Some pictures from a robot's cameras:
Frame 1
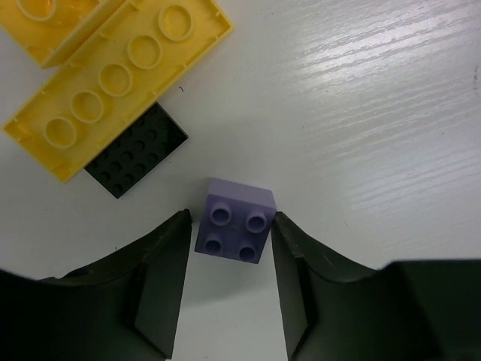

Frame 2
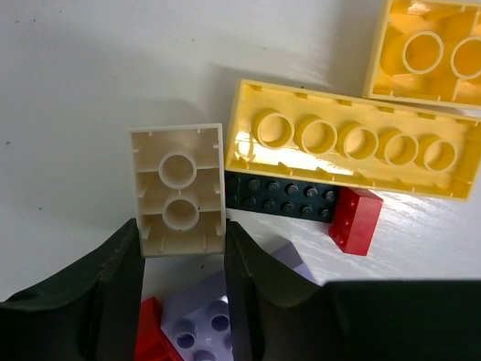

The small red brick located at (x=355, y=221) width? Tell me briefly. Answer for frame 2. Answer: Around 1.6 cm across.
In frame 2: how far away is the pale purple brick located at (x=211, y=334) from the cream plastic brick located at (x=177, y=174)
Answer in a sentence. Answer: They're about 6.6 cm apart.
